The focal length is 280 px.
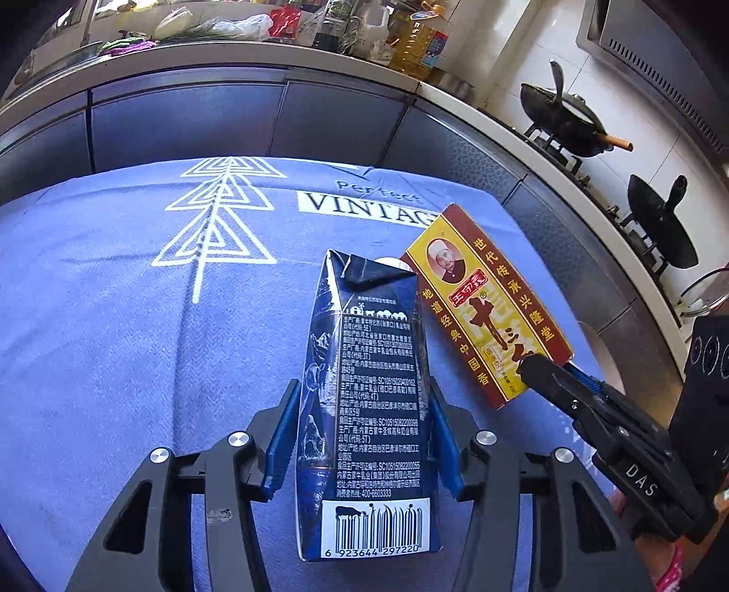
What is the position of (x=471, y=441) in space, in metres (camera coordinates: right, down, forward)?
(0.035, 0.041, 0.077)

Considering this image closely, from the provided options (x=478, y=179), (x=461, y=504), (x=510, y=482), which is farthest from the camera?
(x=478, y=179)

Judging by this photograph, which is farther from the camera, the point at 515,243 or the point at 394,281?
the point at 515,243

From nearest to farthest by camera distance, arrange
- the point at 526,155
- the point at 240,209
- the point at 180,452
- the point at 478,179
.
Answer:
the point at 180,452, the point at 240,209, the point at 526,155, the point at 478,179

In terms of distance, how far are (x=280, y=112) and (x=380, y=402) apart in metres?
0.619

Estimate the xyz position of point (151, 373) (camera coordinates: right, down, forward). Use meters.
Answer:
(-0.109, 0.032, 0.113)

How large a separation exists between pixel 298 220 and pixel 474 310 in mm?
151

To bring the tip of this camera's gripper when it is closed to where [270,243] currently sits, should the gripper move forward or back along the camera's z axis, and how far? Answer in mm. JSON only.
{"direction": "forward", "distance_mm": 60}

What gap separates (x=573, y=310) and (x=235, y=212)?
67.4 centimetres

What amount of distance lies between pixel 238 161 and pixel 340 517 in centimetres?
30.9

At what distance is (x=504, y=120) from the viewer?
83.4cm

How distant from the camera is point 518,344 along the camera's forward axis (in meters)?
0.150

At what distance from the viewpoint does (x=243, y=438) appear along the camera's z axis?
7.6cm

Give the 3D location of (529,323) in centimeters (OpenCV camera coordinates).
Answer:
(10.1, 0.7, 14.5)

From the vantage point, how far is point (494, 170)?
54.6 cm

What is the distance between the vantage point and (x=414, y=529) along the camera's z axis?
0.067m

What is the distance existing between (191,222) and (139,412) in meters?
0.143

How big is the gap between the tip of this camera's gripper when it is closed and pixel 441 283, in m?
0.094

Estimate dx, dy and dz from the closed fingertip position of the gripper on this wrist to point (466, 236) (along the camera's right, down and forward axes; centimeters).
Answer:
(6.9, -8.4, 3.6)

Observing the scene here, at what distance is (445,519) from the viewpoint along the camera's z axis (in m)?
0.121

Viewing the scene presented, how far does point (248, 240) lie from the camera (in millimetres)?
185

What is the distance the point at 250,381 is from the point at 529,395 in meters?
0.207

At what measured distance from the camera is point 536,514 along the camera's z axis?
0.053 meters

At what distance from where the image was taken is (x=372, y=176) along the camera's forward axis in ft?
0.983

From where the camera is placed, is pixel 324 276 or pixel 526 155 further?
pixel 526 155

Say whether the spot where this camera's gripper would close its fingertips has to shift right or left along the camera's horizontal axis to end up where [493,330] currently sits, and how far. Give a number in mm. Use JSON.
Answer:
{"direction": "right", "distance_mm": 84}

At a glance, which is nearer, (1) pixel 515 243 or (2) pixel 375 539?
(2) pixel 375 539
